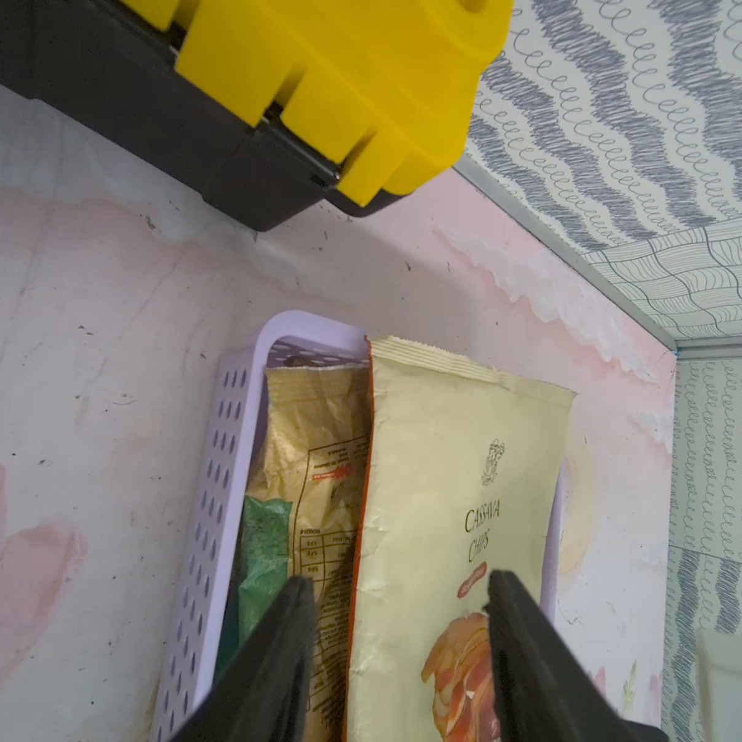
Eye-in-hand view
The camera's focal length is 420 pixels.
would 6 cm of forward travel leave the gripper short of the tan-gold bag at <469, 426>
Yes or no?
Yes.

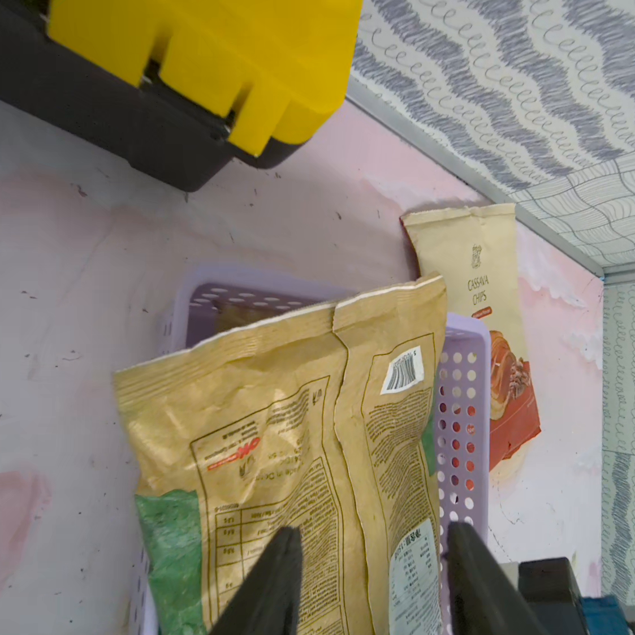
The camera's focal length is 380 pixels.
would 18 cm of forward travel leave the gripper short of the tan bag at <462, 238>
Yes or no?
Yes.

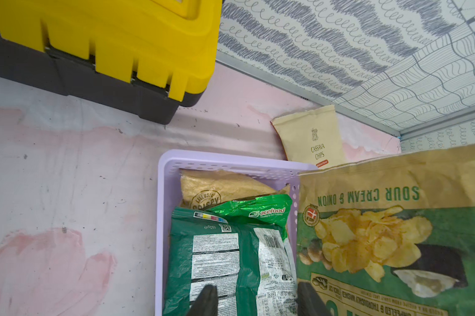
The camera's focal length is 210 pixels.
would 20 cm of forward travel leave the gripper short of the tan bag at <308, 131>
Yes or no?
Yes.

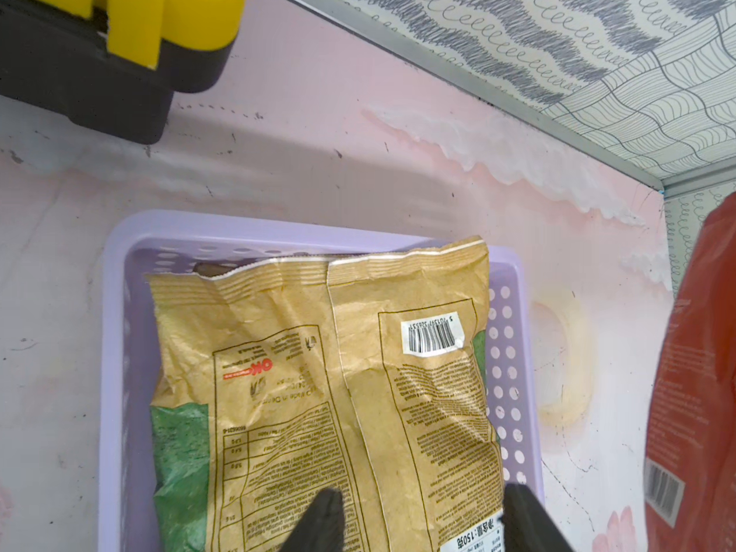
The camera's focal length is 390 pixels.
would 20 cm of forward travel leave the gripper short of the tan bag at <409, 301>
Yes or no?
No.

